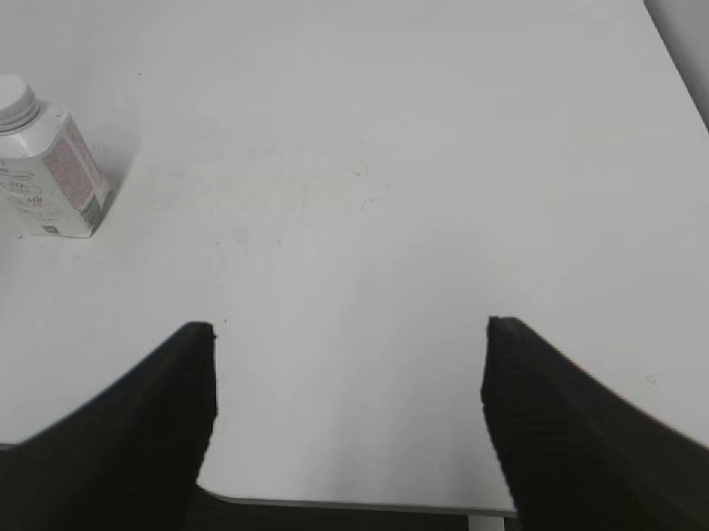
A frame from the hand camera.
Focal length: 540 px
[request] Which direction in the camera image, right or left, would you advise sending the gripper so it ends up farther from the cap at pixel (18, 102)?
[reply] right
[request] If this photo were flipped vertically, would the cap at pixel (18, 102) appear on the right or left side of the gripper?
[reply] left
[request] To get the small white squarish plastic bottle at pixel (52, 181) centred in the shot as soon as possible, should the camera turn left or right?
[reply] left
[request] Would the horizontal pixel coordinate of the centre be smaller than that of the small white squarish plastic bottle at pixel (52, 181)?
[reply] no
